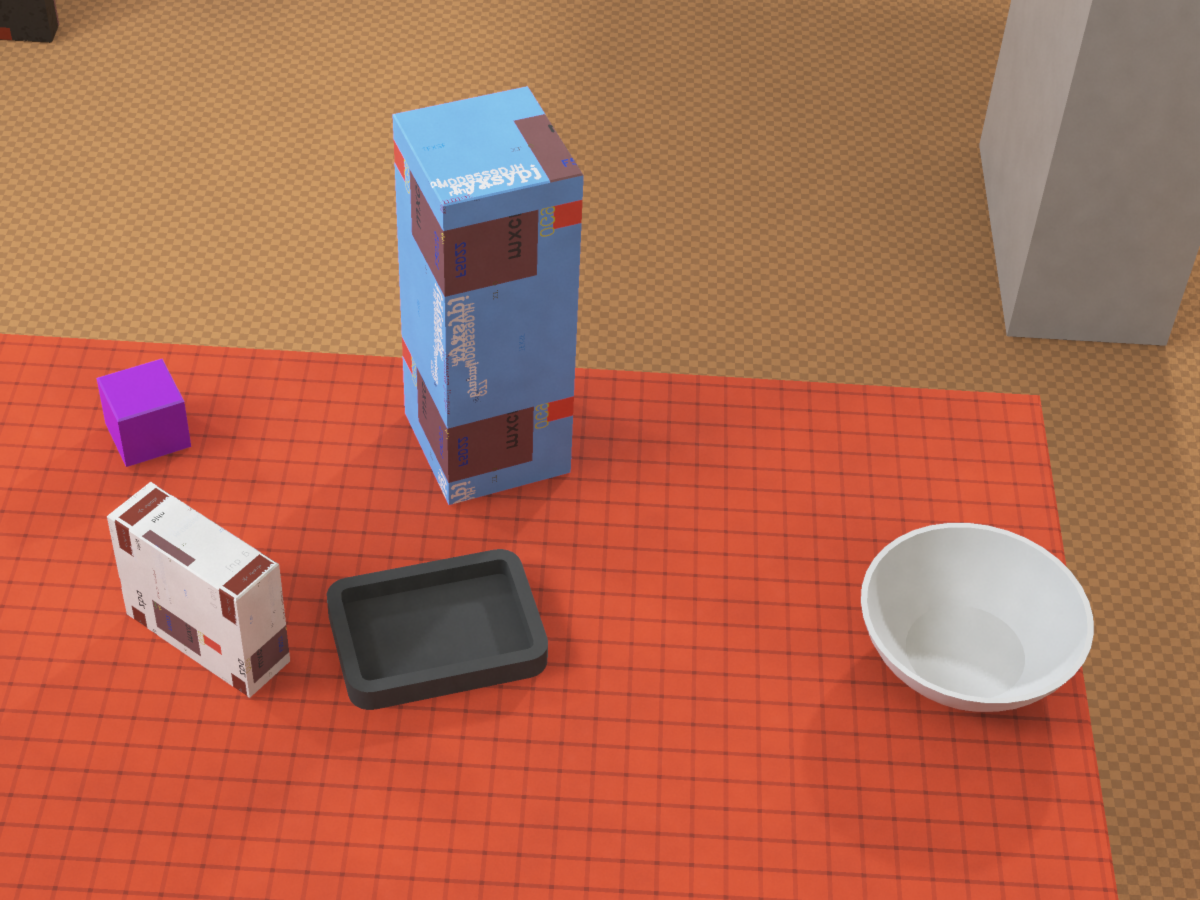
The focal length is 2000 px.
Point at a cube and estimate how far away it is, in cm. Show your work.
Position in the image: (144, 412)
Edge pixels: (131, 368), (158, 456)
Span in the image = √((158 − 131)² + (456 − 368)²) = 92 px
True span ≈ 4.9 cm
Depth = focal length × true span ÷ span in the image = 2000 × 4.9 ÷ 92 = 106.5 cm
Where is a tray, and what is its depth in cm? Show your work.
Position in the image: (436, 629)
Edge pixels: (336, 648), (536, 607)
Span in the image = √((536 − 336)² + (648 − 607)²) = 204 px
True span ≈ 10.2 cm
Depth = focal length × true span ÷ span in the image = 2000 × 10.2 ÷ 204 = 100.0 cm
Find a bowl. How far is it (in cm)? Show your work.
Position in the image: (976, 616)
Edge pixels: (863, 617), (1092, 617)
Span in the image = 1092 − 863 = 229 px
True span ≈ 11.3 cm
Depth = focal length × true span ÷ span in the image = 2000 × 11.3 ÷ 229 = 98.7 cm
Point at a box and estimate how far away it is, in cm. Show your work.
Position in the image: (200, 588)
Edge pixels: (109, 525), (288, 648)
Span in the image = √((288 − 109)² + (648 − 525)²) = 217 px
True span ≈ 10.4 cm
Depth = focal length × true span ÷ span in the image = 2000 × 10.4 ÷ 217 = 95.9 cm
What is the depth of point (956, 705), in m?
0.956
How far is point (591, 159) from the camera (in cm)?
246.2
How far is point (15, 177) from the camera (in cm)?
239.3
